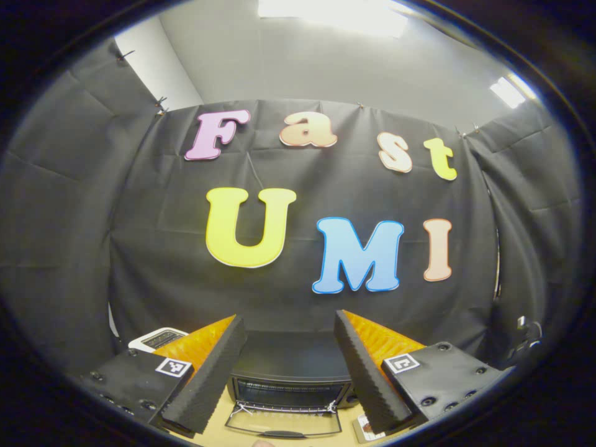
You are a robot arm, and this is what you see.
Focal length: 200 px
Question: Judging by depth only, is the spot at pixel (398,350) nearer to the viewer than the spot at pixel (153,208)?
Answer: yes

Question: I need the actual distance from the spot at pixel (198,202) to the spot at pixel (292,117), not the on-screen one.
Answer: about 63.3 centimetres

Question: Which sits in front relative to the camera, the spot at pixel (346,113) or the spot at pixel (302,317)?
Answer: the spot at pixel (302,317)

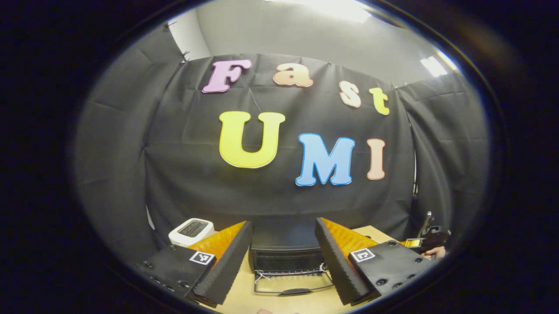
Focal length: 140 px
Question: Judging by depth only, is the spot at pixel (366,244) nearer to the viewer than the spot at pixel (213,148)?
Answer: yes

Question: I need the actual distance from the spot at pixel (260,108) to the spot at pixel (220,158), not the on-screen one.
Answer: about 39.3 centimetres

